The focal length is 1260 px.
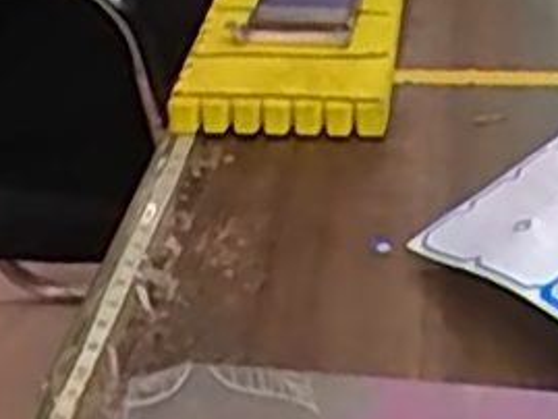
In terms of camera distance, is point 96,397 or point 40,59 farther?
point 40,59

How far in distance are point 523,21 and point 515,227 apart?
0.208m

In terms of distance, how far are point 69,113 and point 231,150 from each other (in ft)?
1.289

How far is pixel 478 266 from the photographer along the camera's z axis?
1.179 feet

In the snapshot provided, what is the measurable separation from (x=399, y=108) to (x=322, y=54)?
36mm

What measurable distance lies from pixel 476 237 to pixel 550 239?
24 mm

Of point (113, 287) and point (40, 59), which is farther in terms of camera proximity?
point (40, 59)

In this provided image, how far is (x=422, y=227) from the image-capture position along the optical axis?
0.404 meters

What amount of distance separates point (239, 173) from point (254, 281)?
0.232 feet

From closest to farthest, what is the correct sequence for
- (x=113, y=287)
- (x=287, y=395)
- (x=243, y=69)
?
(x=287, y=395) → (x=113, y=287) → (x=243, y=69)

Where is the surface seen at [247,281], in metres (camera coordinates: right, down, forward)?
(-0.010, 0.022, 0.388)

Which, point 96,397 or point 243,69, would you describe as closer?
point 96,397

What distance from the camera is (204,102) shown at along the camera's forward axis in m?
0.462

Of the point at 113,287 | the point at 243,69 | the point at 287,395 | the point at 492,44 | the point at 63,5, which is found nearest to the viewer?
the point at 287,395

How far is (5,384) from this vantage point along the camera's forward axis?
1559mm

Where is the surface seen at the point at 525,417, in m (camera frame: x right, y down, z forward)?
(0.062, 0.052, 0.317)

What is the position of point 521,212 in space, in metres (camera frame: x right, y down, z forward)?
(0.072, 0.001, 0.376)

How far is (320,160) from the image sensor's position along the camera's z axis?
17.77 inches

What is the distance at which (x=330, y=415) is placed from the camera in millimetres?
323

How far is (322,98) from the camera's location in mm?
457

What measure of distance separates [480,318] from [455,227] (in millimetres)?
40

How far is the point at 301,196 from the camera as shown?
0.432m

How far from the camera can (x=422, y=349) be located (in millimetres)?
349
